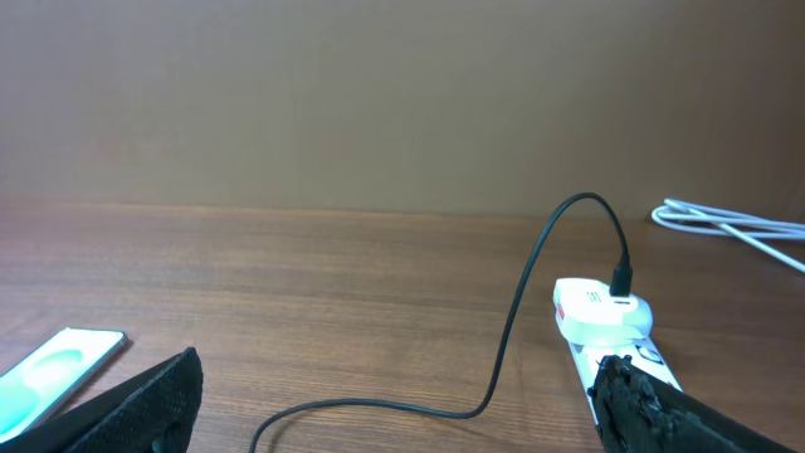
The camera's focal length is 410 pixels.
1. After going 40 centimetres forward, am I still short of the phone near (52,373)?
No.
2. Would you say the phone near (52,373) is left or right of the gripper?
Left.
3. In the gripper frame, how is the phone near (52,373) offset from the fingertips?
Left 29.2 centimetres, down 18.2 centimetres and forward 18.3 centimetres.
